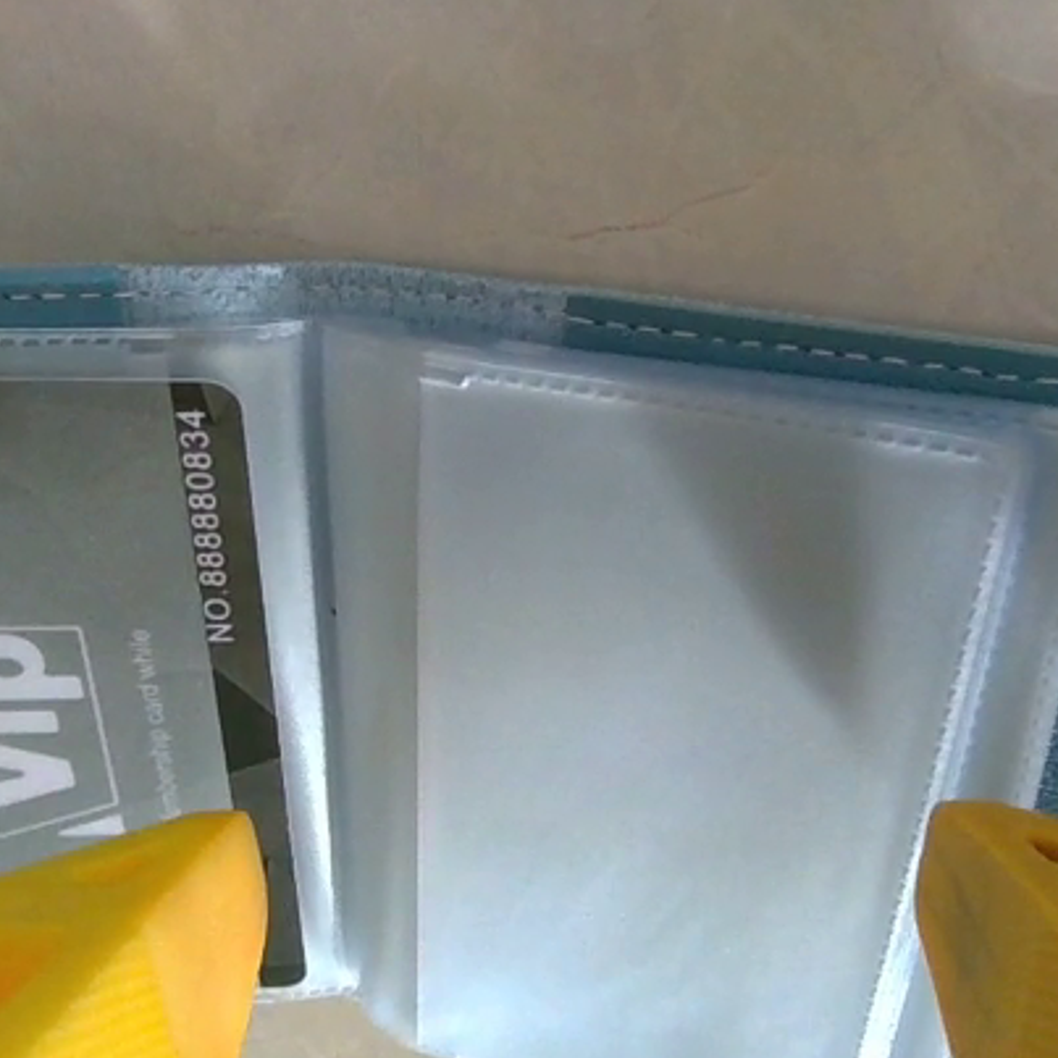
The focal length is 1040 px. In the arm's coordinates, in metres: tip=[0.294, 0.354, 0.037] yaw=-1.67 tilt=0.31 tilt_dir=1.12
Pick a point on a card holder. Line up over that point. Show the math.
Card holder: at (644, 605)
Where the gripper would land: (629, 763)
Gap right in the picture ≈ 0.001 m
Gap up in the picture ≈ 0.019 m
Picture right, in the arm's axes = (cos(yaw), sin(yaw)) = (cos(-1.67), sin(-1.67)) = (-0.099, -0.995)
Picture up, in the arm's axes = (-sin(yaw), cos(yaw)) = (0.995, -0.099)
Move = gap right × picture right + gap up × picture up = 0.001 × (-0.099, -0.995) + 0.019 × (0.995, -0.099) = (0.019, -0.003) m
New position = tip + move = (0.294, 0.354) + (0.019, -0.003) = (0.313, 0.351) m
Length of the move = √(0.019² + (-0.003)²) = 0.019 m
Lined up already (within 0.02 m)? 0.019 < 0.02, so yes
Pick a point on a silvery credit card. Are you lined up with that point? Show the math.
Silvery credit card: at (9, 636)
Where the gripper would land: (629, 763)
Gap right in the picture ≈ -0.065 m
Gap up in the picture ≈ 0.013 m
Picture right, in the arm's axes = (cos(yaw), sin(yaw)) = (cos(-1.67), sin(-1.67)) = (-0.099, -0.995)
Picture up, in the arm's axes = (-sin(yaw), cos(yaw)) = (0.995, -0.099)
Move = gap right × picture right + gap up × picture up = -0.065 × (-0.099, -0.995) + 0.013 × (0.995, -0.099) = (0.019, 0.063) m
New position = tip + move = (0.294, 0.354) + (0.019, 0.063) = (0.313, 0.417) m
Length of the move = √(0.019² + 0.063²) = 0.066 m
Lined up (within 0.02 m)? 0.066 ≥ 0.02, so no
